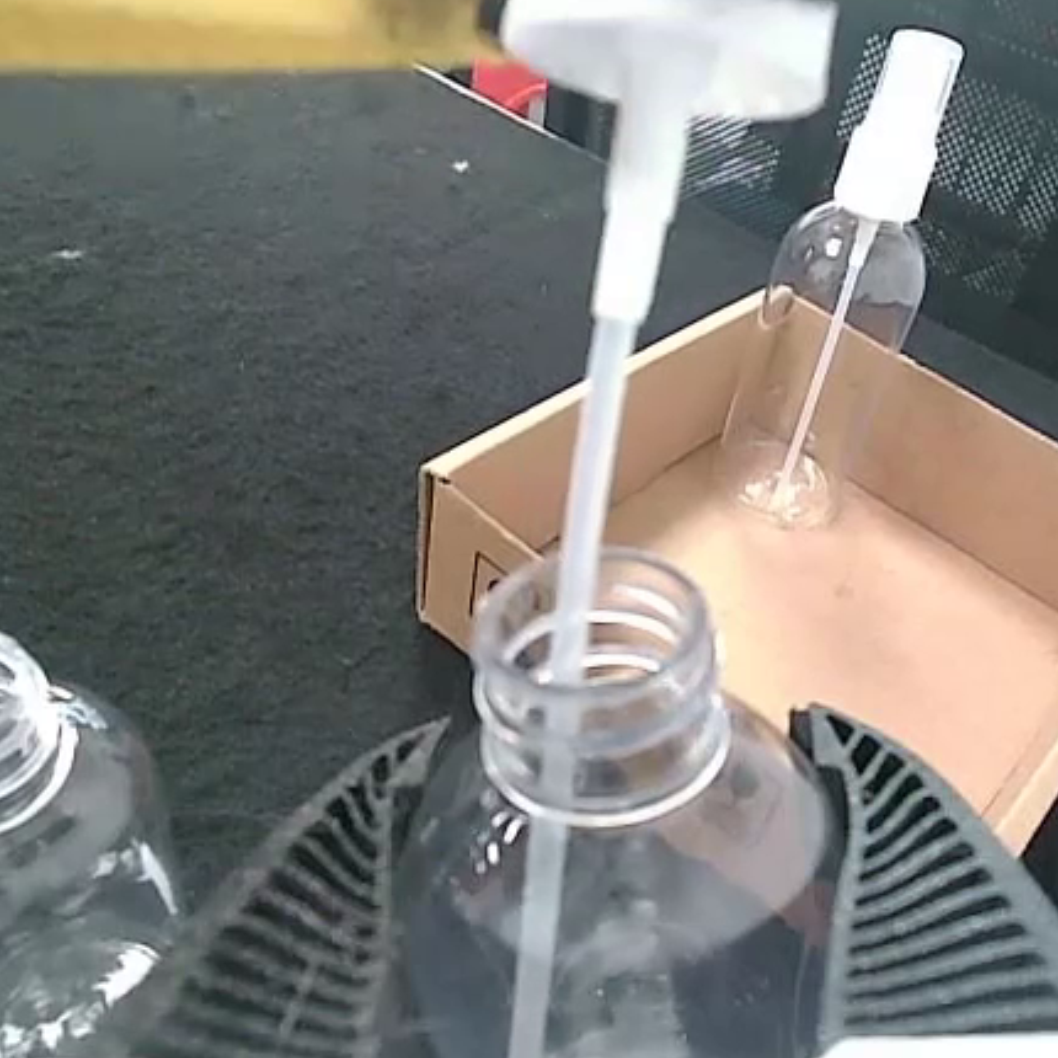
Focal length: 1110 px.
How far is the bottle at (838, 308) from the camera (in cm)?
29.7
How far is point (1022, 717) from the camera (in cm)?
30.1
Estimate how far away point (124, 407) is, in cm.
32.8
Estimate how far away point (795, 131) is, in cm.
63.5
